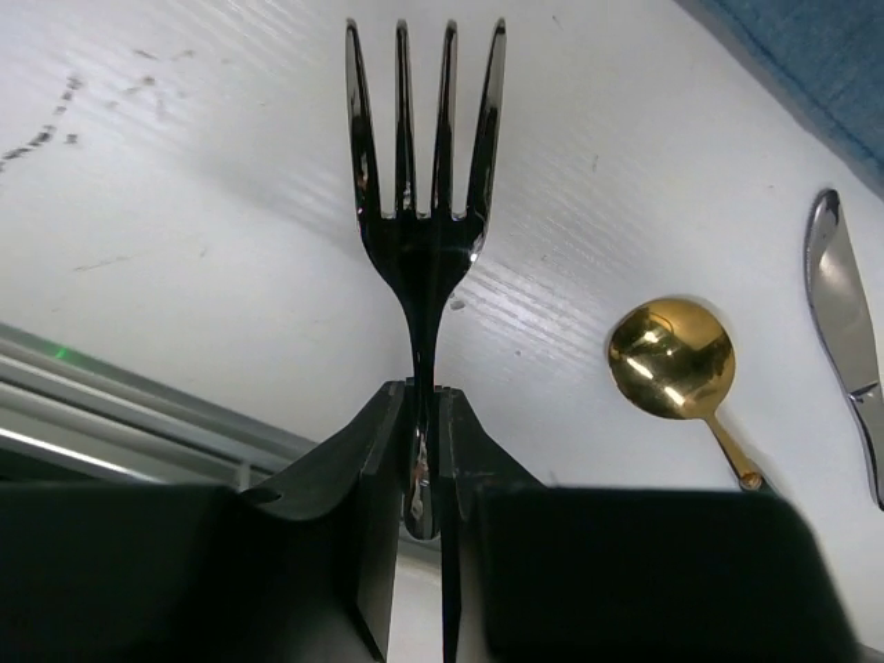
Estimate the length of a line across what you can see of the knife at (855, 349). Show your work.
Physical span ≈ 1.6 cm
Endpoints: (830, 356), (875, 344)
Span in the image = √((875 - 830)² + (356 - 344)²) = 47 px
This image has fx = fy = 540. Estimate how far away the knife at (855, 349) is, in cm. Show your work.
Depth = focal length · physical span / span in the image = 540 · 1.6 / 47 = 18.4 cm
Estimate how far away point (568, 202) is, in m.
0.16
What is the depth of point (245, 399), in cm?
20.1
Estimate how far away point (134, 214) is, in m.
0.16
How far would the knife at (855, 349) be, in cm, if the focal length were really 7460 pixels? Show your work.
Depth = focal length · physical span / span in the image = 7460 · 1.6 / 47 = 254.0 cm
